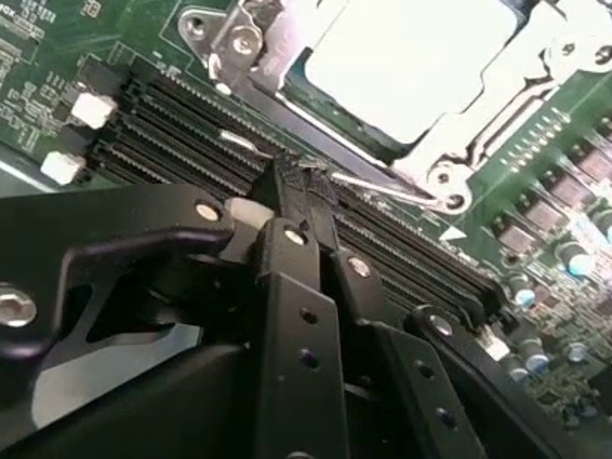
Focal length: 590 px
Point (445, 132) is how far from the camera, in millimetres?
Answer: approximately 167 millimetres
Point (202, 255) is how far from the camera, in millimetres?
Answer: approximately 106 millimetres
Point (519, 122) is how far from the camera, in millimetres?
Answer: approximately 169 millimetres
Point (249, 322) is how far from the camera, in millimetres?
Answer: approximately 94 millimetres
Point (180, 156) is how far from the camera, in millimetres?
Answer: approximately 173 millimetres
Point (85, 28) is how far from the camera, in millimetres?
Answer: approximately 152 millimetres
